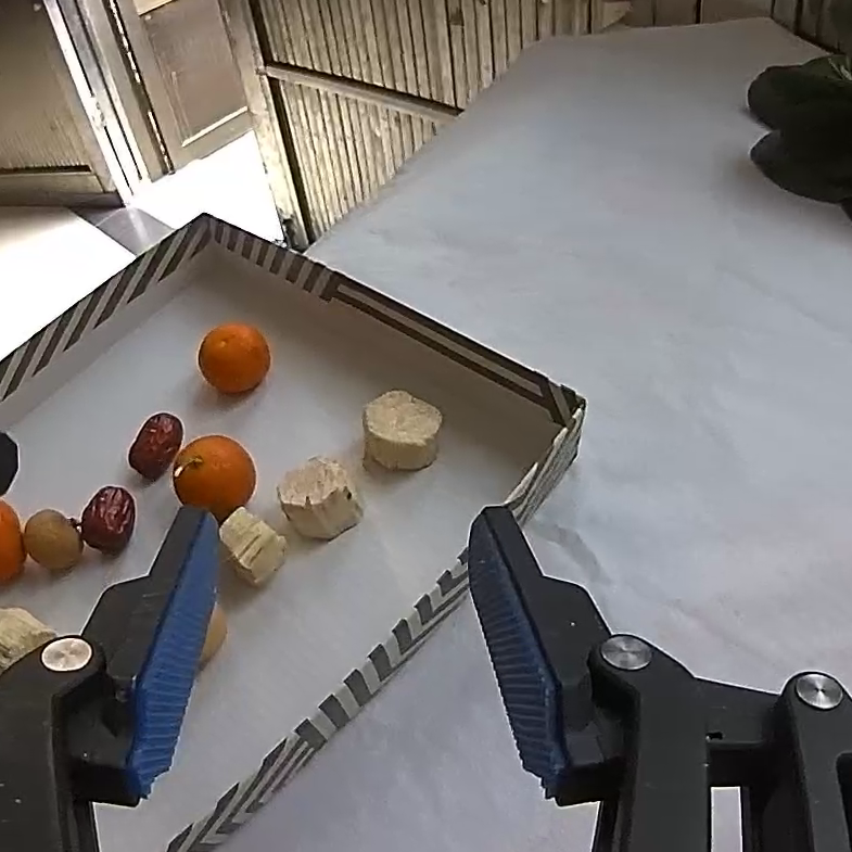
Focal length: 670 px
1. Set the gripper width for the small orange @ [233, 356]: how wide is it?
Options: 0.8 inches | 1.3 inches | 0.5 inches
1.3 inches
